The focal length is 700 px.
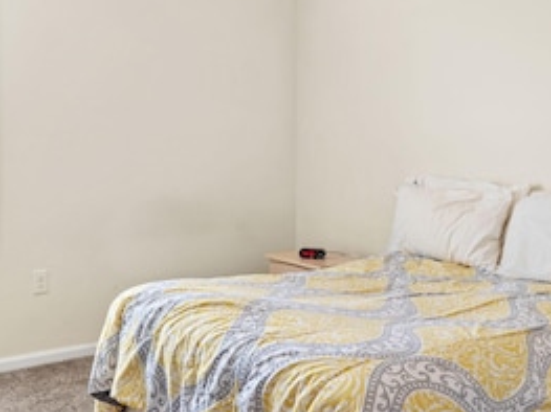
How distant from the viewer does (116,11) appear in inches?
152

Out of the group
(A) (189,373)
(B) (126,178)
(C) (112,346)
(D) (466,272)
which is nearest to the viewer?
(A) (189,373)

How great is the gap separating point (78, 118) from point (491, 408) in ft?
8.63

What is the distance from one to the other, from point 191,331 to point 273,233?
2.42m

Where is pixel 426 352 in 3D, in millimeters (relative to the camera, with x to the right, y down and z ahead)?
(413, 396, 2053)

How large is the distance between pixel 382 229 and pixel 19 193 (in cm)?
207

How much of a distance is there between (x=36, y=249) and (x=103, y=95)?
0.92 metres

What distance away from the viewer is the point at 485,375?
2069mm

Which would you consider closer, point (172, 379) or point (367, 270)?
point (172, 379)

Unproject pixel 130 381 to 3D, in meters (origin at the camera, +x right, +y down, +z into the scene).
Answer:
(-0.52, 0.61, 2.56)

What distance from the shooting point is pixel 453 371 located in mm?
2008

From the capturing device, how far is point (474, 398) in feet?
6.56

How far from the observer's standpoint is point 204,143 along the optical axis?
4341 millimetres

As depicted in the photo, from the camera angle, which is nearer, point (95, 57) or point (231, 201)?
point (95, 57)

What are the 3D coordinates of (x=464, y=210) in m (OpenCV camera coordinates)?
(0.90, 0.01, 3.47)

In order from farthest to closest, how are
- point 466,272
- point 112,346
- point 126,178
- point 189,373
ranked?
point 126,178, point 466,272, point 112,346, point 189,373

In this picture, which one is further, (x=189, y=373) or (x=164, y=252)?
(x=164, y=252)

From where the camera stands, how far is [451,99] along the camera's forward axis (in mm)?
3793

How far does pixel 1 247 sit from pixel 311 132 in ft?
6.86

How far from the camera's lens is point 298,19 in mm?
4695

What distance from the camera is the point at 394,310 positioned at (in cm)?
260

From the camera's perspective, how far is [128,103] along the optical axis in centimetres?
398

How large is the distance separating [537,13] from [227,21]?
1.87 meters
